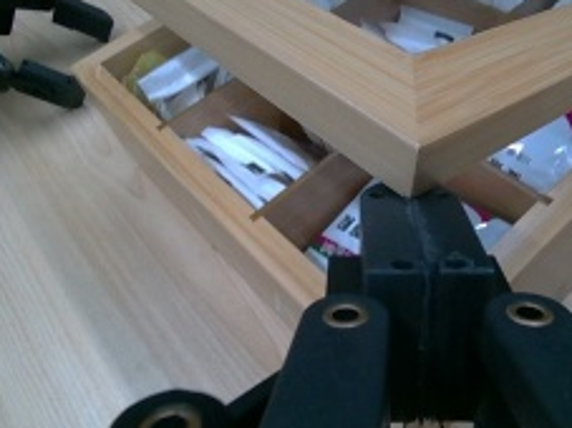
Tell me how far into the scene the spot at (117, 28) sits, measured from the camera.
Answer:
43.5 cm
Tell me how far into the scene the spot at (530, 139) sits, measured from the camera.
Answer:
19.7 cm
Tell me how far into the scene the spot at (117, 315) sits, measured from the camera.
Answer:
27.9 cm
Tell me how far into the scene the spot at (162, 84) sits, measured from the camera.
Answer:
25.8 cm
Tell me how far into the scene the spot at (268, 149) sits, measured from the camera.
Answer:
23.1 cm
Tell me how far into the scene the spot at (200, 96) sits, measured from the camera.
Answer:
26.0 cm
